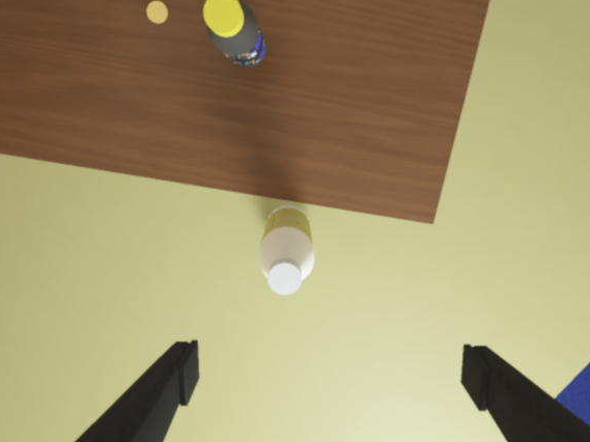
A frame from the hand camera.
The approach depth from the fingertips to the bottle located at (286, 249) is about 21.2 cm.
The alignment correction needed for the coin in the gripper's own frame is 17.9 cm left and 22.2 cm up.
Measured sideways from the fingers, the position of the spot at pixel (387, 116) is 9.3 cm right.
